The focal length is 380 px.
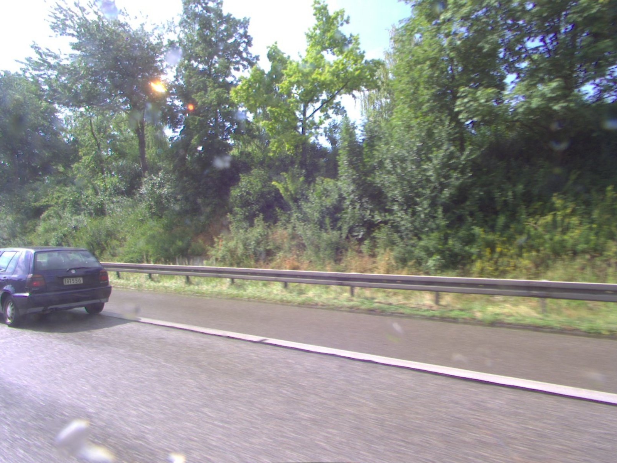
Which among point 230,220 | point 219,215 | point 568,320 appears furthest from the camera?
point 219,215

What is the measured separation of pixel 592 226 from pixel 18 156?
43.9 metres

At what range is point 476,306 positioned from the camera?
7960 millimetres

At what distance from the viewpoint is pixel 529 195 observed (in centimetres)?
1142

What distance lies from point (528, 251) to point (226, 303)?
26.6ft

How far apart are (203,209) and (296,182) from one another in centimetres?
537

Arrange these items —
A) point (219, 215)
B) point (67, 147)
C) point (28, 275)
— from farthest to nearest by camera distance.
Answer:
point (67, 147) > point (219, 215) > point (28, 275)

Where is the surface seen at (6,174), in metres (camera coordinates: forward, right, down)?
(35.31, -27.72, -5.05)

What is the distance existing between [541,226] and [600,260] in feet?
5.06

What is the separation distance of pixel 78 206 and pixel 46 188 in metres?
8.93

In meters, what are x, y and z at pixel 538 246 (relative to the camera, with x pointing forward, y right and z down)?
(10.21, 6.27, 0.39)

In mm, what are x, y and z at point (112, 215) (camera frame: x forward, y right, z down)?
(24549, -12585, -968)

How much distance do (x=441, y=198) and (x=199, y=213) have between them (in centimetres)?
1338

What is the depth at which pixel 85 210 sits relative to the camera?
2463 centimetres

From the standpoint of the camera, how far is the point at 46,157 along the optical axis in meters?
44.2

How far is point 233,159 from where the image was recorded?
20192 mm

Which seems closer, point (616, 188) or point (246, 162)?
point (616, 188)

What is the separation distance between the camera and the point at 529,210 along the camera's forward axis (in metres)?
11.1

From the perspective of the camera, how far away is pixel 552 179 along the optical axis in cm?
1197

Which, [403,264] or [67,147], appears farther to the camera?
[67,147]

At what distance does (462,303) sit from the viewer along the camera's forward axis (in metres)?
9.67

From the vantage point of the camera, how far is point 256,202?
54.4 feet

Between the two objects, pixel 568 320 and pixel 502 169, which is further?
pixel 502 169
